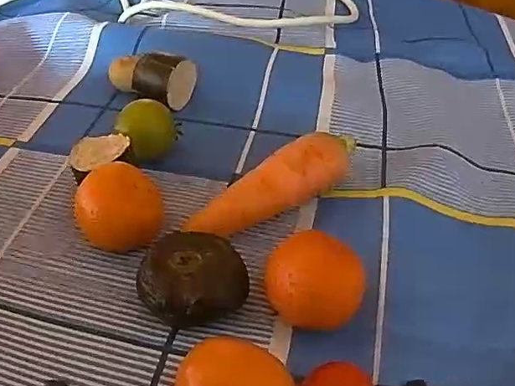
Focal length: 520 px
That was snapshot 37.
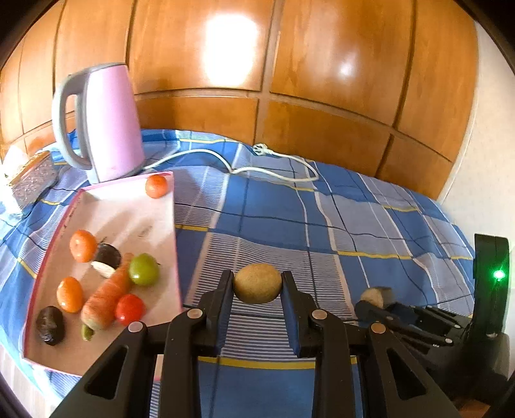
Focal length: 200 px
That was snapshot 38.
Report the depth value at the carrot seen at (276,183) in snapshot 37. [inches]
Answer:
9
